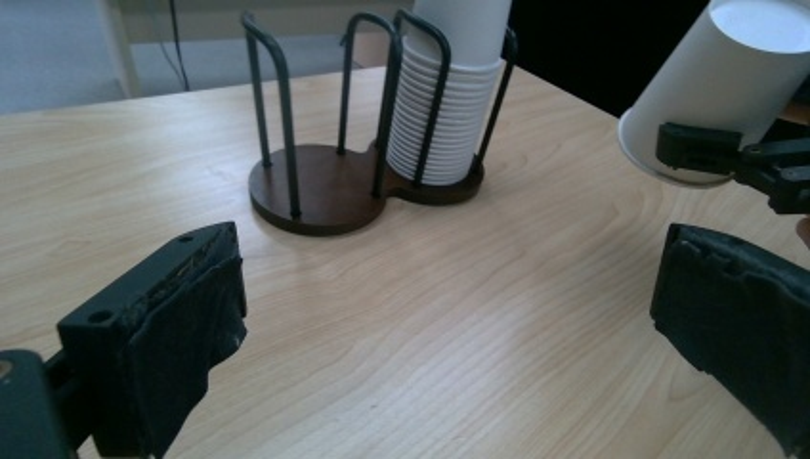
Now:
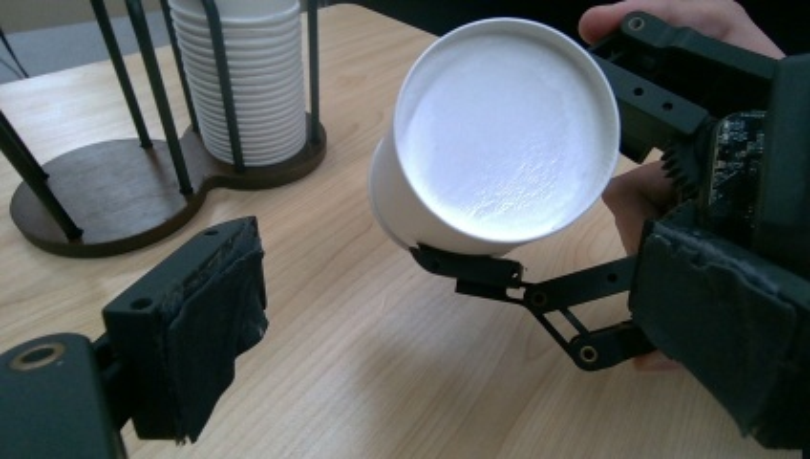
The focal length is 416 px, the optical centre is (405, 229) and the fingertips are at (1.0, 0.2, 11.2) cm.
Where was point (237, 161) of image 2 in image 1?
[417, 178]
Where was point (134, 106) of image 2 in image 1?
[342, 119]
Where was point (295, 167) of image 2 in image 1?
[459, 191]
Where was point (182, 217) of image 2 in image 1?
[369, 216]
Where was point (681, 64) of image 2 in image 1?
out of view
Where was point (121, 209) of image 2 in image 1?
[322, 201]
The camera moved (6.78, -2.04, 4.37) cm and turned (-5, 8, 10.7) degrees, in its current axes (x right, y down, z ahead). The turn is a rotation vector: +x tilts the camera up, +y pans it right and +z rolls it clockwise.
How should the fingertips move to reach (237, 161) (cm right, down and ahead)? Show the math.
Match in image 1: (417, 178)
Lens distortion: small
Corrected for the turn = (417, 178) rotated by (5, -8, -10.7) degrees = (345, 144)
Parallax in x = 345 - 237 = 108 px
Pixels from centre = 345 - 405 = -60 px
Depth = (focal length * move right - pixels from centre * move ahead) / parallax = (416 * 6.78 - (-60) * 4.37) / 108 = (2820.48 - (-262.2)) / 108 = 3082.68 / 108 = 28.5 cm
Right of the camera = (x - centre x) * depth / focal length = (237 - 405) * 28.5 / 416 = -11.5 cm
Down from the camera = (y - centre y) * depth / focal length = (161 - 229) * 28.5 / 416 = -4.7 cm
Offset = (right, down, depth) - fingertips = (-11.5, -4.7, 28.5) - (1.0, 0.2, 11.2) = (-12.5, -4.9, 17.3) cm
Would the fingertips close on that exact spot? no
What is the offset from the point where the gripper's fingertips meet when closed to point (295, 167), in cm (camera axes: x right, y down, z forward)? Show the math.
Match in image 1: (459, 191)
Lens distortion: small
Corrected for the turn = (459, 191) rotated by (5, -8, -10.7) degrees = (390, 151)
Parallax in x = 390 - 295 = 95 px
Pixels from centre = 390 - 405 = -15 px
Depth = (focal length * move right - pixels from centre * move ahead) / parallax = (416 * 6.78 - (-15) * 4.37) / 95 = (2820.48 - (-65.55)) / 95 = 2886.03 / 95 = 30.4 cm
Right of the camera = (x - centre x) * depth / focal length = (295 - 405) * 30.4 / 416 = -8.0 cm
Down from the camera = (y - centre y) * depth / focal length = (167 - 229) * 30.4 / 416 = -4.5 cm
Offset = (right, down, depth) - fingertips = (-8.0, -4.5, 30.4) - (1.0, 0.2, 11.2) = (-9.0, -4.7, 19.2) cm
Would the fingertips close on that exact spot? no
